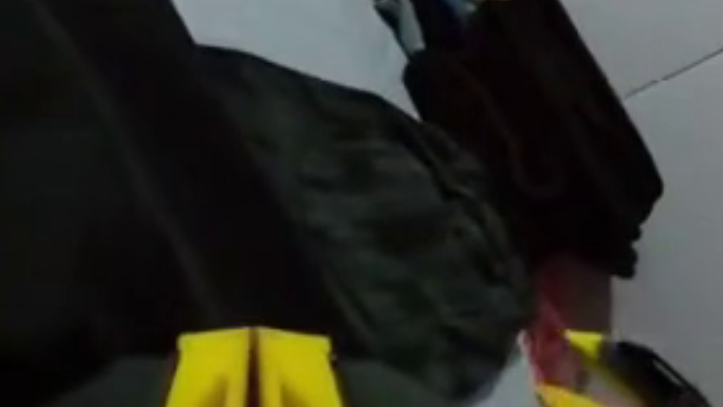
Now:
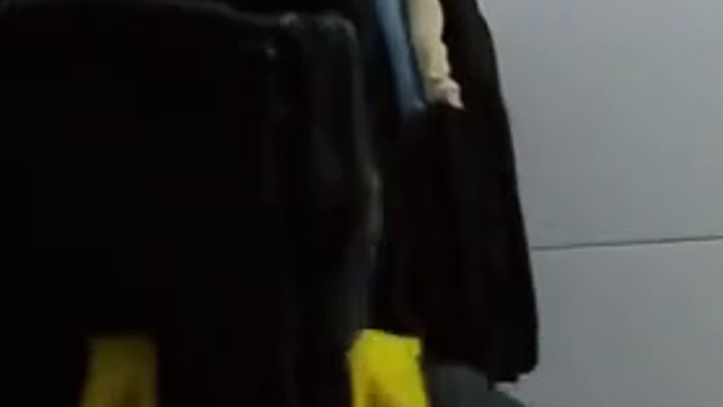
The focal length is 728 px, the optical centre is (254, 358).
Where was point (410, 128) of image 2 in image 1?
[470, 30]
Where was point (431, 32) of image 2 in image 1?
out of view
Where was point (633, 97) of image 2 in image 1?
out of view
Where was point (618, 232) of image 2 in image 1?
[692, 50]
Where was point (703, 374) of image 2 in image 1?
out of view
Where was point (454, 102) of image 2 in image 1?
out of view
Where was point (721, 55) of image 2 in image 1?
out of view
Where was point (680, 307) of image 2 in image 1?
out of view
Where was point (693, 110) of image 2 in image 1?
out of view
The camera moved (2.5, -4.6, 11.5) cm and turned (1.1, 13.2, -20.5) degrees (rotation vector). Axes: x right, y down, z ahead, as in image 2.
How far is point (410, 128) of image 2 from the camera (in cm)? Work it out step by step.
Match in image 1: (470, 30)
Lens distortion: too large to triangulate
Depth ~ 80.8 cm
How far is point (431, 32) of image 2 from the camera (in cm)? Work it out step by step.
Match in image 1: out of view, so can't triangulate
Depth ~ 82.8 cm
